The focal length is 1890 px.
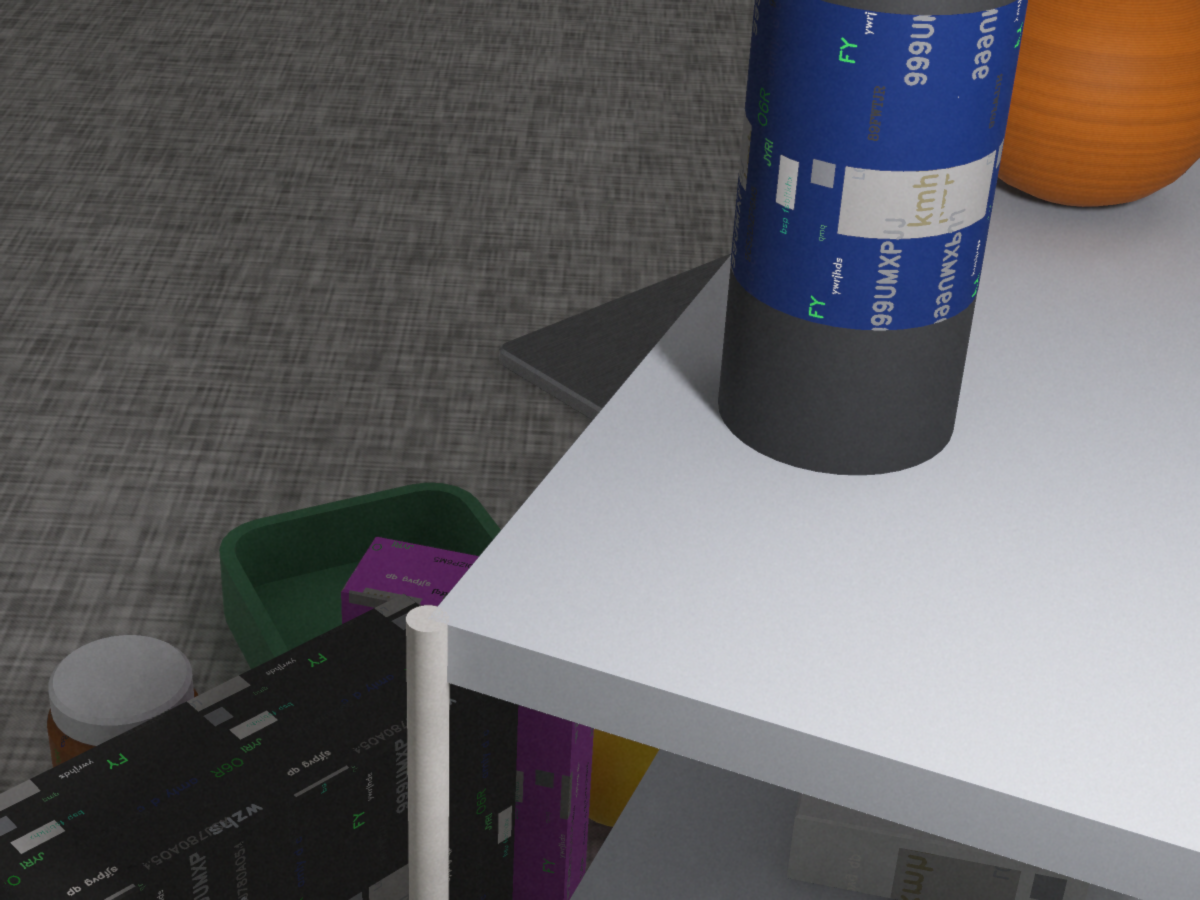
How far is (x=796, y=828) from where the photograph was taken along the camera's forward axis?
564 mm

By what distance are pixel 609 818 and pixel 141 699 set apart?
0.21 m

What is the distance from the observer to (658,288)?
50.07 inches

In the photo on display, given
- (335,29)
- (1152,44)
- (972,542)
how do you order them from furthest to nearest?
(335,29), (1152,44), (972,542)

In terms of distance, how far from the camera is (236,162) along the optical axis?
144.0 centimetres

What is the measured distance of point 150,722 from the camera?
58.9 cm

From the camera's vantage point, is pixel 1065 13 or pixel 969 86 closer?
pixel 969 86

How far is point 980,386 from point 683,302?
765 millimetres

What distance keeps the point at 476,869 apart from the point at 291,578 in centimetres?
37.5

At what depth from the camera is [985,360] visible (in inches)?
20.02

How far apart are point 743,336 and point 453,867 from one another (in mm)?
261

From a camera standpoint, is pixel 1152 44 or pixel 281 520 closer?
pixel 1152 44

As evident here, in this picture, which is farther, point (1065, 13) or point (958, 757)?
point (1065, 13)

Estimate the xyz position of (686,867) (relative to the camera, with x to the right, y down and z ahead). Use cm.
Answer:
(2.6, 12.7, 57.8)

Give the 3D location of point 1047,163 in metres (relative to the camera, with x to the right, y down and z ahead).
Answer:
(0.133, -0.085, 0.563)

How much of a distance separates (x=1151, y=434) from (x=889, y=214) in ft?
0.35

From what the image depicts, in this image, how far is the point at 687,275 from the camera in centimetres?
129.0

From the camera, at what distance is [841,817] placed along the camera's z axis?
0.56 m

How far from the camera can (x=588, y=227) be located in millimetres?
1373

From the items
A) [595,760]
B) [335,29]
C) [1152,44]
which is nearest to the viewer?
[1152,44]

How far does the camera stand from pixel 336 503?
99.0 centimetres

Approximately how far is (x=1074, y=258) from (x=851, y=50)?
18.6 centimetres

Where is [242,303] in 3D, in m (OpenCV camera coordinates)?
(-0.236, -0.097, 1.252)
